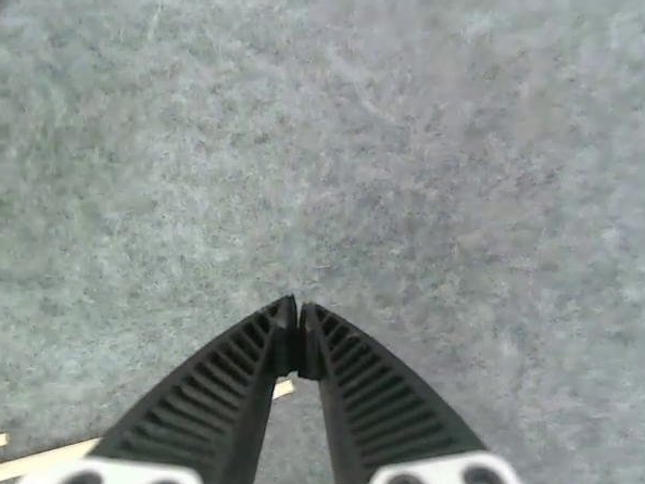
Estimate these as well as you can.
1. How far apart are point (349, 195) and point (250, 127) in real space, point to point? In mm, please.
They're about 48mm apart.
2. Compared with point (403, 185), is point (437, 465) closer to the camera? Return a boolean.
True
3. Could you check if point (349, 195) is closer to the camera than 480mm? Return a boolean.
True
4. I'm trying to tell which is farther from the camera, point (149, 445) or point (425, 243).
Point (425, 243) sits farther back.
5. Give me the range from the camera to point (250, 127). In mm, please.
Its depth is about 197mm.
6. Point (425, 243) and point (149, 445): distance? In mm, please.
About 138mm.
